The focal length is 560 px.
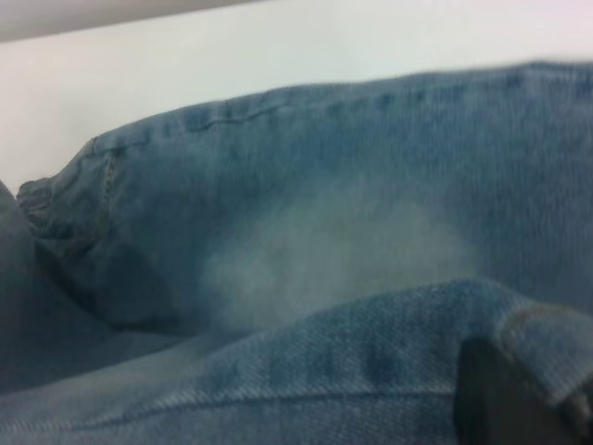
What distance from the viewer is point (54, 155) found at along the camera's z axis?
557mm

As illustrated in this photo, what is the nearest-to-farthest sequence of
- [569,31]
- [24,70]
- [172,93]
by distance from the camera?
[569,31] < [172,93] < [24,70]

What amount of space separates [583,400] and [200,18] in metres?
0.451

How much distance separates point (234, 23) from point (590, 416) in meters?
0.412

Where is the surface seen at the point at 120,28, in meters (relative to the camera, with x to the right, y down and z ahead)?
(-0.167, -0.195, 0.557)

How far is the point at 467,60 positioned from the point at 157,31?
0.310m

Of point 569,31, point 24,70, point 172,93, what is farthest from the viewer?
point 24,70

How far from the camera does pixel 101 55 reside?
1.852ft

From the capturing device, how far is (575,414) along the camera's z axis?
0.107 m

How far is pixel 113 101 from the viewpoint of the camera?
0.524 m

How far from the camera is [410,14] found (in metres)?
0.348

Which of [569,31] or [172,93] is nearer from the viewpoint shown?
[569,31]

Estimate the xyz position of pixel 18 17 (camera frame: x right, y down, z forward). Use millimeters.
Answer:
(-340, -263, 709)

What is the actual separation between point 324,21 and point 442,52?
0.101m

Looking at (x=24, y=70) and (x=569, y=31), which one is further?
(x=24, y=70)

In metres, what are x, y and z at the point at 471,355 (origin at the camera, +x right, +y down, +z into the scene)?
(0.037, 0.026, 0.117)

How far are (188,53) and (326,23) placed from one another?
14.0cm

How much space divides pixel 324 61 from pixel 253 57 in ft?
0.229

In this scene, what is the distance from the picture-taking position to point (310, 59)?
388 mm

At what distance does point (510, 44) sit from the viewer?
30.0 centimetres

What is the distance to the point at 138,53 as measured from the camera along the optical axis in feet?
1.717

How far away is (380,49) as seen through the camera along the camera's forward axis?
13.95 inches
